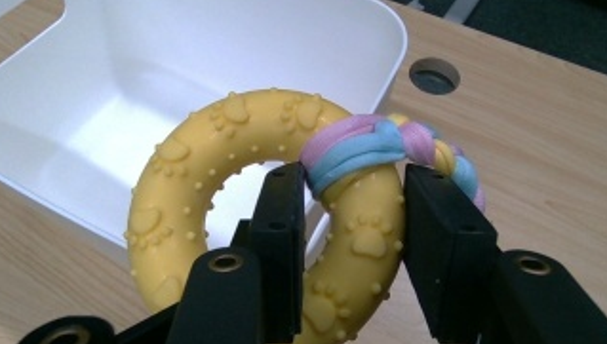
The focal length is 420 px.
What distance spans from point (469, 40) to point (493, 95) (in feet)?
0.251

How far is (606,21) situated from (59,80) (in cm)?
173.9

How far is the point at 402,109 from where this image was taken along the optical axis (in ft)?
1.254

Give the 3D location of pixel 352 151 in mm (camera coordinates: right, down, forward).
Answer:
(11, -5, 95)

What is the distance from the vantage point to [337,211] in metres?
0.096

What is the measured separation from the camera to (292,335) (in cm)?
7.7

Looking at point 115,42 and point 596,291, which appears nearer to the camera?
point 596,291

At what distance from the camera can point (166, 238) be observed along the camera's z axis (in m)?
0.099

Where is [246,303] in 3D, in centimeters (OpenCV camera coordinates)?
(-0.8, 1.9, 6.1)

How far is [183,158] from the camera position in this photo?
0.105 metres

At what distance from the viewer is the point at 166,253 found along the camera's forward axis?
0.098 meters

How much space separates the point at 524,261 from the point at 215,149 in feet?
0.245

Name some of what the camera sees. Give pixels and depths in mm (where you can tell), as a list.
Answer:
- yellow rubber ring toy (204,204)
- bin (155,42): 369 mm

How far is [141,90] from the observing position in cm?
38.4

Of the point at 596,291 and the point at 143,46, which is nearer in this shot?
the point at 596,291

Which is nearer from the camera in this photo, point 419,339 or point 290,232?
point 290,232

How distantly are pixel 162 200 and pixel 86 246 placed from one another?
0.257m

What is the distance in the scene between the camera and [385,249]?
3.59 inches
